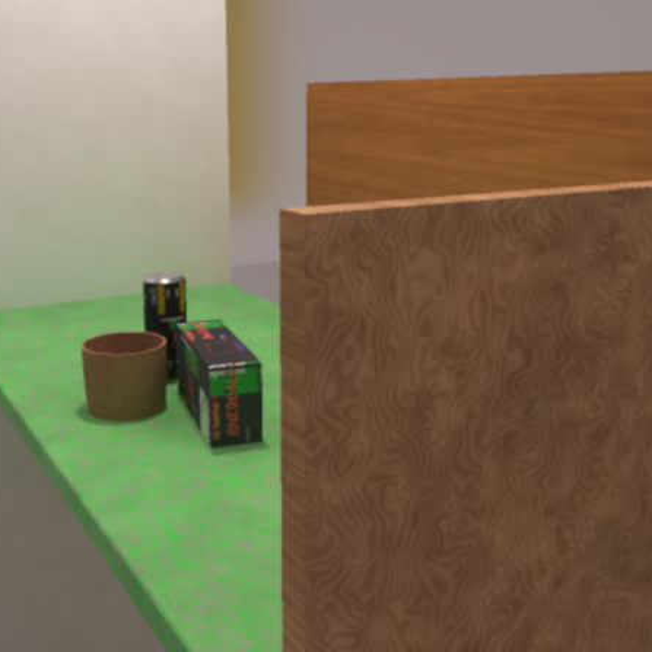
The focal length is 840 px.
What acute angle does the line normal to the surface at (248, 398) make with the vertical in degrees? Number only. 90
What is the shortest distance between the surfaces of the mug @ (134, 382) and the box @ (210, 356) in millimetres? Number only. 18
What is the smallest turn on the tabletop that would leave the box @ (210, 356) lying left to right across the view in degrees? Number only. 69
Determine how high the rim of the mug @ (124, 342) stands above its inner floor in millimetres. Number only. 72
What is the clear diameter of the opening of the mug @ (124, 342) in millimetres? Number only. 89
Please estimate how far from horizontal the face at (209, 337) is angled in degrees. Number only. 0
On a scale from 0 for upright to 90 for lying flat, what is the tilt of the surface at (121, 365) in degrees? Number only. 1
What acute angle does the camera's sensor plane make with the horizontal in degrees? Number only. 75
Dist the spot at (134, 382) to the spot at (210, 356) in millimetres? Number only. 107
